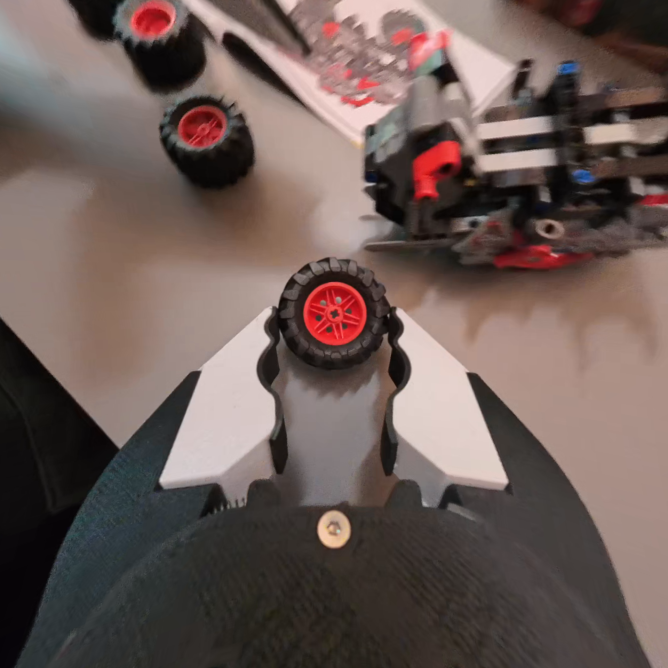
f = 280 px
How far away does the point at [73, 359] sit from the point where this was shot?
A. 17 centimetres B. 35 centimetres C. 70 centimetres
=> A
Camera-wise, the point at [32, 453] or the point at [70, 19], which is closer?
A. the point at [32, 453] B. the point at [70, 19]
=> A
I need to know if the point at [363, 374] is closer than 10 centimetres to the camera.
A. Yes B. No
=> B
Where along the depth axis is the point at [515, 557], counting from the camera?
A. 9 centimetres B. 5 centimetres
=> B
What's the depth to the point at [384, 183]?
A. 20 centimetres B. 13 centimetres
=> B
